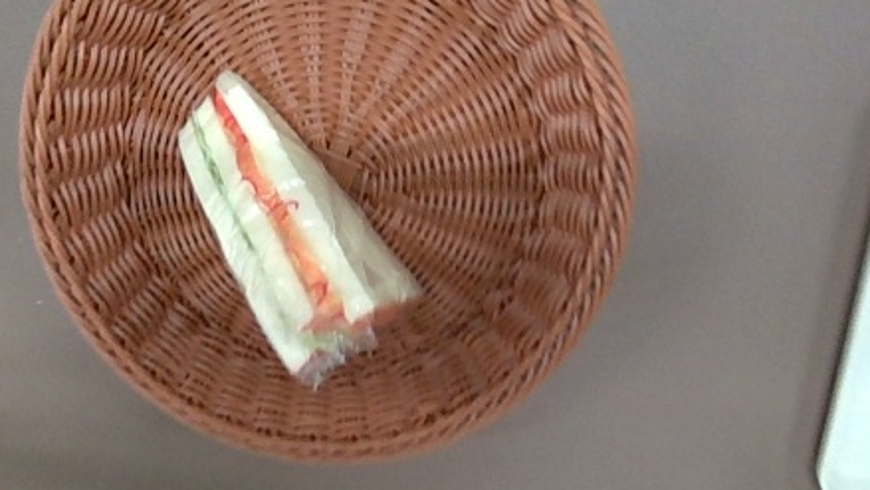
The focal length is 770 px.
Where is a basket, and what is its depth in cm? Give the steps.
Position in the image: (520, 26)
Edge pixels: (20, 163), (633, 163)
Size in the image = 633 − 20 = 613 px
True size ≈ 28.8 cm
Distance from the camera = focal length × true size / size in the image = 770 × 28.8 / 613 = 36.2 cm
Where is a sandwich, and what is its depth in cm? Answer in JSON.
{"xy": [292, 229], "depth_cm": 33.0}
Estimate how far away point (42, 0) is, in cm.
38.8
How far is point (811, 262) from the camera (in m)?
0.423
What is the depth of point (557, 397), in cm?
46.4
